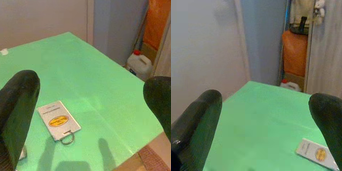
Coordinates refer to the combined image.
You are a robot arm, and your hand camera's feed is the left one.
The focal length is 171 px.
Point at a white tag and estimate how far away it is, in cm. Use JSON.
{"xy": [58, 120], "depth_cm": 29.6}
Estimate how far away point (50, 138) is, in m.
0.27
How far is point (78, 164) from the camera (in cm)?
23.8
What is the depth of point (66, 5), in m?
0.84
